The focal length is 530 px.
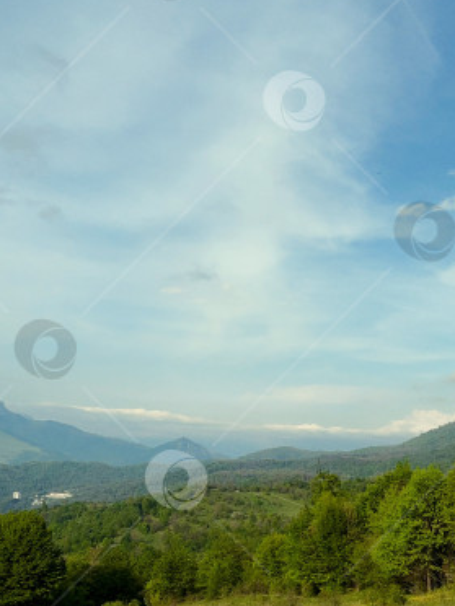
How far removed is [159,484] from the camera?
140 ft

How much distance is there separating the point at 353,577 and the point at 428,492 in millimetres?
18701

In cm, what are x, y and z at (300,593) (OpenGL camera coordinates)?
(1039, -4161, -6959)

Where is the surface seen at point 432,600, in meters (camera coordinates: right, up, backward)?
(17.26, -25.19, -40.34)

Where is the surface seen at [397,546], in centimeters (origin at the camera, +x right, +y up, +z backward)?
(1900, -2760, -5496)

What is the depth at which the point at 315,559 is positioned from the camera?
2687 inches

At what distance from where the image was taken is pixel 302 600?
5428cm

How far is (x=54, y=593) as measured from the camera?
68083mm

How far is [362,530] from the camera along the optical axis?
232ft

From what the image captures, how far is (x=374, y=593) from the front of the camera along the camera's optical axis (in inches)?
1809

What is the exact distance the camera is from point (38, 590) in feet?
214

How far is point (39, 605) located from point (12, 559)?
23.6 ft

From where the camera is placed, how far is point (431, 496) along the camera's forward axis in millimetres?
56064

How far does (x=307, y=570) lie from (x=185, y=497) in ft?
139

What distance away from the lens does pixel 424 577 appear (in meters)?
59.3
